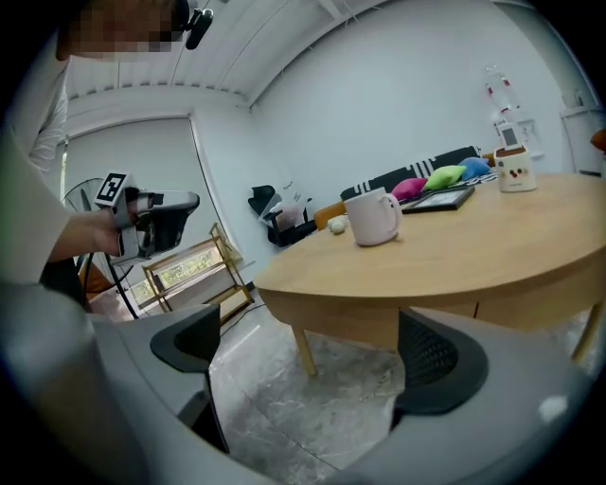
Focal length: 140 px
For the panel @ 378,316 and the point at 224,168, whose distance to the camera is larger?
The point at 224,168
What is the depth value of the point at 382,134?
About 1.20m
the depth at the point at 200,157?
About 1.44m
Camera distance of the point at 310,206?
About 2.04m
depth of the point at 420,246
About 0.16m
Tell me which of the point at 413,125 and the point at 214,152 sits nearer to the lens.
The point at 413,125
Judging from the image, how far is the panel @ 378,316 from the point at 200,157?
About 2.21m
